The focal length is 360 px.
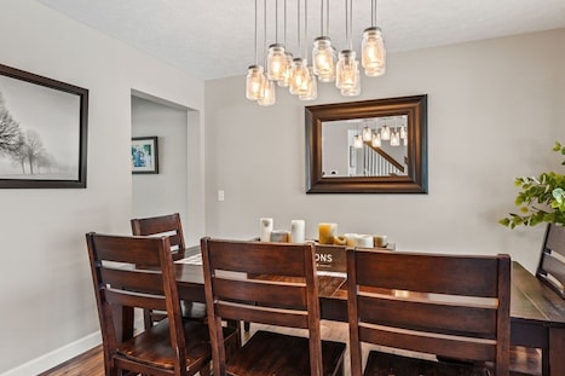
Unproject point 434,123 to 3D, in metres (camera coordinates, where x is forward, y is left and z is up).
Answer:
(3.13, -1.32, 0.55)

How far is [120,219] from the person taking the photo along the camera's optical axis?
9.75 ft

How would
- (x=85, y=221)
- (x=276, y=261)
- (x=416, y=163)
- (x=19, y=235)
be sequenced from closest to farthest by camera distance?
(x=276, y=261), (x=19, y=235), (x=85, y=221), (x=416, y=163)

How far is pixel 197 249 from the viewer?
2471mm

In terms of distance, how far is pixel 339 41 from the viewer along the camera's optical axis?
3.02 metres

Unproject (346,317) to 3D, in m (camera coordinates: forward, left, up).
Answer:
(1.39, -0.25, -0.51)

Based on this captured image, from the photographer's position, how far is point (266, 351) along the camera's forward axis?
1.59 m

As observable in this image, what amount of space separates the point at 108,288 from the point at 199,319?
578 millimetres

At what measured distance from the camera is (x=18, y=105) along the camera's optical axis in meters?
2.22

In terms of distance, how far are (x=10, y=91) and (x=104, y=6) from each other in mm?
807

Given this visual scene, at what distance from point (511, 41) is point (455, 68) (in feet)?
1.42

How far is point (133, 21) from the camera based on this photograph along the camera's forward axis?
2.62 m

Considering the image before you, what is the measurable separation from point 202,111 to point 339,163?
65.3 inches

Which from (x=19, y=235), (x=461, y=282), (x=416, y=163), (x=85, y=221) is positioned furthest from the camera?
(x=416, y=163)

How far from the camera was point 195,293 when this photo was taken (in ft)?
5.13

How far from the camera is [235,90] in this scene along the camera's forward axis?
3902 mm

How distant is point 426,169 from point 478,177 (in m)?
0.41

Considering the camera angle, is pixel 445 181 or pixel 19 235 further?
pixel 445 181

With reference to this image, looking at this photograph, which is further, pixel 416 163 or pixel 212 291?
pixel 416 163

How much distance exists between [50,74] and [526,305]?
294 centimetres

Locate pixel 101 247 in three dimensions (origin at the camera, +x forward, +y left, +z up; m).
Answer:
(1.51, 0.77, -0.25)

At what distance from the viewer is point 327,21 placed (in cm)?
259

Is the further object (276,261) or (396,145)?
(396,145)
